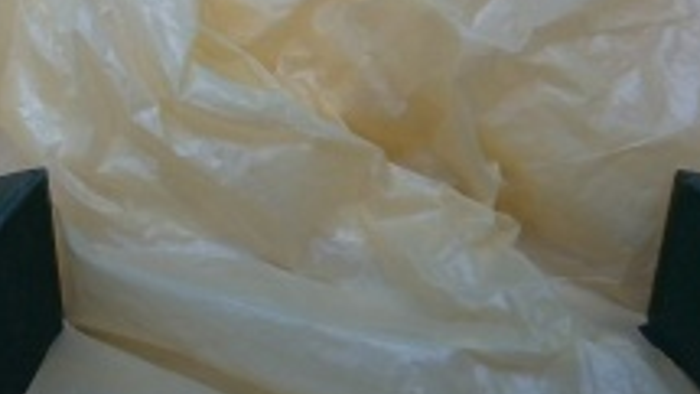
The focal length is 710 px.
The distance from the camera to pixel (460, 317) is 0.10 m.
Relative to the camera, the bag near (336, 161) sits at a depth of 0.09 m.
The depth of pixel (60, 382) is 0.08 m.
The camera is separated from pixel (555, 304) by 0.10 m.
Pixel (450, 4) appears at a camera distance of 0.09 m.
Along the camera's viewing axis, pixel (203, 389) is 0.10 m out.
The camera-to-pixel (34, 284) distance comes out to 0.08 m.
